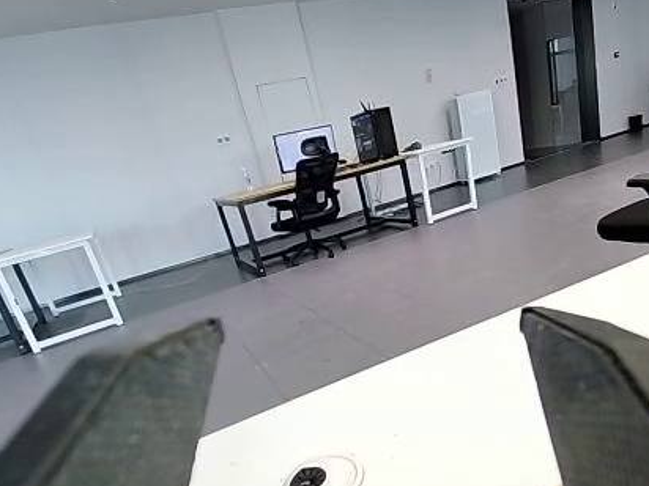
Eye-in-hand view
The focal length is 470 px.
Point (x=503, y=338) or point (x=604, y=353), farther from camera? Point (x=503, y=338).
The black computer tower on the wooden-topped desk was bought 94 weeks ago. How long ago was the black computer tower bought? 94 weeks ago
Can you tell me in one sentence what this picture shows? A tilted view past two dark gripper fingers over a white surface shows a mostly empty office with a desk, a lit monitor, a black computer tower, office chairs and white-framed tables.
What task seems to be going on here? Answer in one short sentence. No clear task is under way; the open gripper is just above a white surface with nothing held in it.
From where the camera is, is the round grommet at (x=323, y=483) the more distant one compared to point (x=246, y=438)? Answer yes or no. No.
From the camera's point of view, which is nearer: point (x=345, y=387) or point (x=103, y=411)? Point (x=103, y=411).
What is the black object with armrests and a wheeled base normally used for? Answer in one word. Sitting
